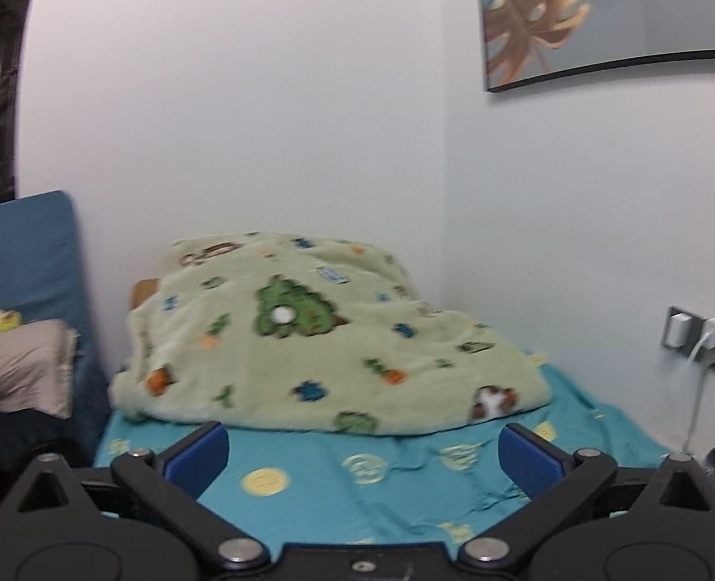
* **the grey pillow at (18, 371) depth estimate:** 27.2 inches
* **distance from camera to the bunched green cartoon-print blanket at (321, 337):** 31.8 inches
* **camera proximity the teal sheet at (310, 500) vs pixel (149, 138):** The teal sheet at (310, 500)
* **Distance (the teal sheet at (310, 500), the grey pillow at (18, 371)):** 28.4 inches
